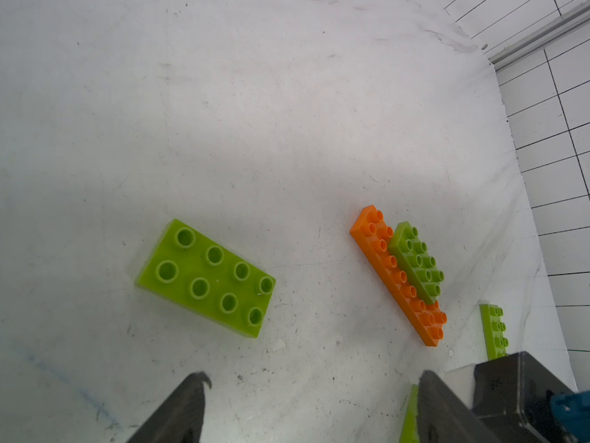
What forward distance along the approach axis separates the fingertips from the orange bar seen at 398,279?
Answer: 13.1 centimeters
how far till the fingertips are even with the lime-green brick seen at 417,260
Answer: 14.0 centimeters
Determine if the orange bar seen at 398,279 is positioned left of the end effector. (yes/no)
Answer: no
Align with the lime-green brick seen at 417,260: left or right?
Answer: right
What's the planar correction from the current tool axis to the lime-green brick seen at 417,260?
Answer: 10.0 centimeters right; 5.5 centimeters down
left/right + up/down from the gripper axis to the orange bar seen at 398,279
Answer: 8.3 centimeters right; 6.6 centimeters down
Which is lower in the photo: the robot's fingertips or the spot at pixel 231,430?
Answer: the spot at pixel 231,430
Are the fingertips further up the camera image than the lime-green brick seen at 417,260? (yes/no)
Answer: no
